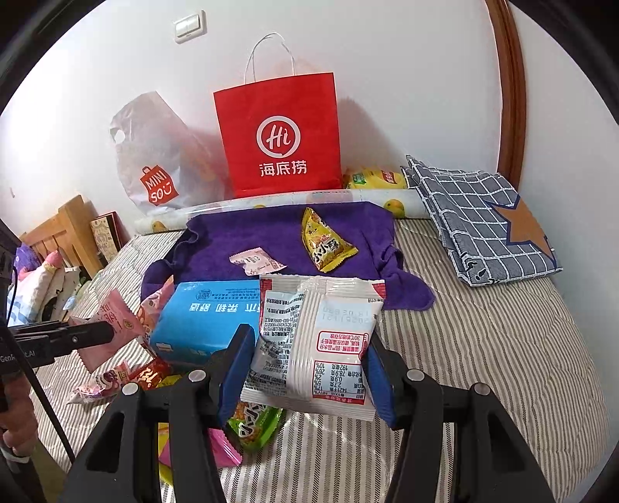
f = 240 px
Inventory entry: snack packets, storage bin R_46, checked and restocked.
Query: The striped quilt @ <484, 341>: how much farther than the white ribbed sachet @ <317, 348> (cm)?
Result: 10.3
Query: How far away does point <492, 348> sit from the point where this was shot (cm)?
Result: 19.4
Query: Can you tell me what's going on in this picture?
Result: A gripper is around a white printed packet above a striped bed scattered with snack packets, a blue box, a purple cloth and shopping bags.
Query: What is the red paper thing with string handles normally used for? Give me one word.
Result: Carrying
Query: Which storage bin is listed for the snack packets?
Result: The snack packets are listed in storage bin R_46.
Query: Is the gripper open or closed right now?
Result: Partly open, around a packet
Query: Seen from the camera, which is farther off, point <126, 128> or point <305, 397>?
Result: point <126, 128>
